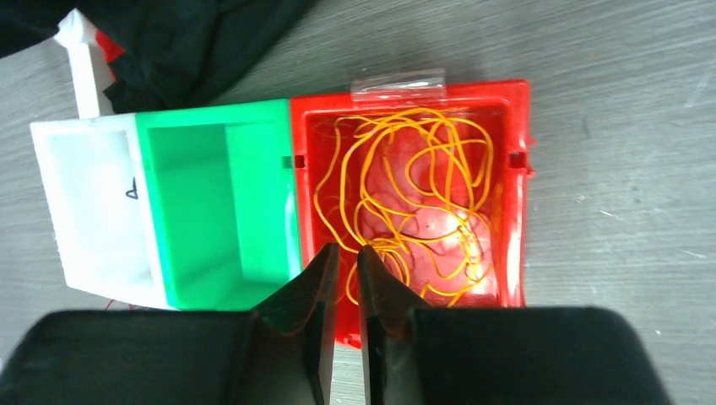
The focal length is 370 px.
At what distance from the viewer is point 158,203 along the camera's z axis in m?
0.252

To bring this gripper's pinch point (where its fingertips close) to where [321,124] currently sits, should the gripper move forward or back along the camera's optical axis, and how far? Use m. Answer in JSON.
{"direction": "forward", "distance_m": 0.058}

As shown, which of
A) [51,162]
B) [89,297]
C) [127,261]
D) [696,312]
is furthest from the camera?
[89,297]

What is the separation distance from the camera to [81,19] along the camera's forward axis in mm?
311

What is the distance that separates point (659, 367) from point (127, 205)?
17.56 inches

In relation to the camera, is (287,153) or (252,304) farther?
(252,304)

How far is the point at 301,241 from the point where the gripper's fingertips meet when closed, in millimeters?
69

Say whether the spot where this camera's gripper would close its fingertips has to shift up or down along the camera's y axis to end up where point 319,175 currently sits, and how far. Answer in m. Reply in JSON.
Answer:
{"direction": "up", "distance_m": 0.036}

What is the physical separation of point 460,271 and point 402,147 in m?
0.096

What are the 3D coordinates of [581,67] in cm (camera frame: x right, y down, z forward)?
(13.2, -8.1, 20.9)

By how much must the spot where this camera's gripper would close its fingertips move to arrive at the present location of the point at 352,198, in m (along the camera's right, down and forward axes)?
(0.002, -0.024, 0.110)

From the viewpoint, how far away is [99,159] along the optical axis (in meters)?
0.328

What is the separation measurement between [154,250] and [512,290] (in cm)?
23.9

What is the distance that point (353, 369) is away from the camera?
0.319 m

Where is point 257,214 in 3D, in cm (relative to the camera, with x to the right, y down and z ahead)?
(-8.4, 0.7, 31.7)

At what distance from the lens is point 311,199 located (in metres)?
0.205

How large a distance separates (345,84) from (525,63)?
0.118 metres

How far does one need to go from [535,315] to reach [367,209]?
0.236m

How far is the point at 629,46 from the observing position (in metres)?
0.199

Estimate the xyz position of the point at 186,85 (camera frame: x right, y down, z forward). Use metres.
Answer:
(-0.129, -0.094, 0.281)

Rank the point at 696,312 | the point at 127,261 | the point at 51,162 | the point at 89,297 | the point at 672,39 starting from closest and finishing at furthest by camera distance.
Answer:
the point at 672,39 < the point at 696,312 < the point at 51,162 < the point at 127,261 < the point at 89,297

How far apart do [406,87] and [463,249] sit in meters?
0.130

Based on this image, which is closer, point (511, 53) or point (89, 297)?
point (511, 53)

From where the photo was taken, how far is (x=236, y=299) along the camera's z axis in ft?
1.021

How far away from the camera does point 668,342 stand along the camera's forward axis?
22.4cm

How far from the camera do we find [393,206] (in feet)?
0.870

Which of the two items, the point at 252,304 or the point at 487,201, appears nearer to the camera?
the point at 487,201
